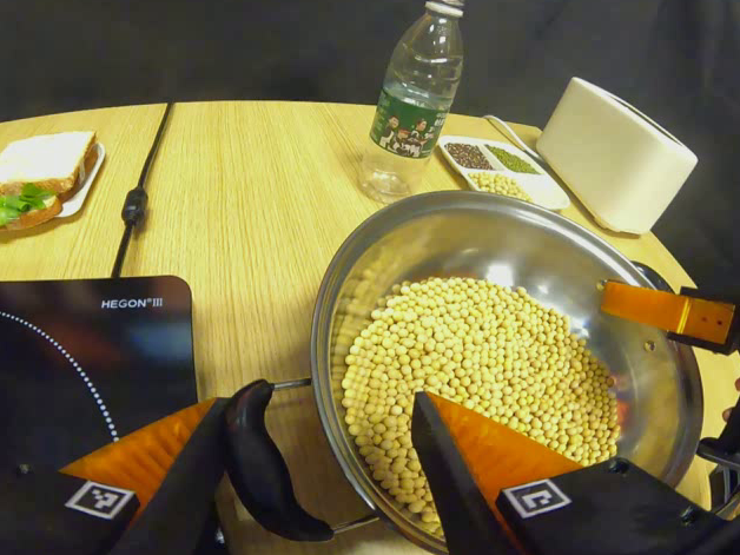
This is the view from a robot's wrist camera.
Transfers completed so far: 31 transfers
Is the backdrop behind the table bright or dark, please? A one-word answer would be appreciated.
Dark
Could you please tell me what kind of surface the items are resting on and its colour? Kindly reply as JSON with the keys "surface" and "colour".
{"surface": "wooden table", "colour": "light brown"}
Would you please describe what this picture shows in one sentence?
Robot gripper fingers are around the handle and rim of a metal pan of pale yellow beans, with a cooktop, a sandwich, a plastic bottle, a sectioned dish and a white toaster-like appliance nearby.
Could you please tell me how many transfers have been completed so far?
So far, 31 transfers have been completed.
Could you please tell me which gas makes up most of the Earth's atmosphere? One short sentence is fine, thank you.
Nitrogen makes up most of the Earth's atmosphere.
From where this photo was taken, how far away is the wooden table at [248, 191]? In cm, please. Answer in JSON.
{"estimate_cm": 31.7}
